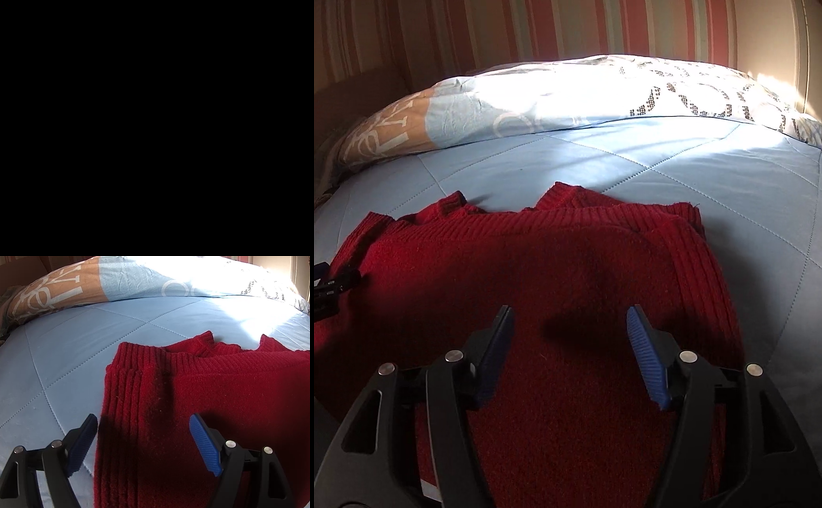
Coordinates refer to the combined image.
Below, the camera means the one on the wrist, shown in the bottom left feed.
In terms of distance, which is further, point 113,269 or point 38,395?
point 113,269

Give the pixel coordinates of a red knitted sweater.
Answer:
(225, 399)

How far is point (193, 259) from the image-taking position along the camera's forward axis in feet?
1.271

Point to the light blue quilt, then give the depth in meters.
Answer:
(53, 366), 0.225 meters

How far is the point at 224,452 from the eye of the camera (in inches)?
2.73

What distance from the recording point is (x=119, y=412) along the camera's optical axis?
0.118 meters

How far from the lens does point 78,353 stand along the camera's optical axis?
24.5cm

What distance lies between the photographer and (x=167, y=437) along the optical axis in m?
0.109

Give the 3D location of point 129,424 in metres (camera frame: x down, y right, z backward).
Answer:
(0.034, -0.020, -0.111)

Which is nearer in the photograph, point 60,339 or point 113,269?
point 60,339

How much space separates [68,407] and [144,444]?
0.416 ft

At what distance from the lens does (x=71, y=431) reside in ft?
0.265

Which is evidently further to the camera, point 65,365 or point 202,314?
point 202,314

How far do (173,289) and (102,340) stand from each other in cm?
30.6

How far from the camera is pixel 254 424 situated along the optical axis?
0.110 m

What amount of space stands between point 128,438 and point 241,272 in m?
0.674

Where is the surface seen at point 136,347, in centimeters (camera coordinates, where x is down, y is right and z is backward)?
(-4.1, -2.2, -16.9)

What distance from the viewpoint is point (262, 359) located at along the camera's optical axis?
15.5 cm

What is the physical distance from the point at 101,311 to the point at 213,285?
1.284 feet
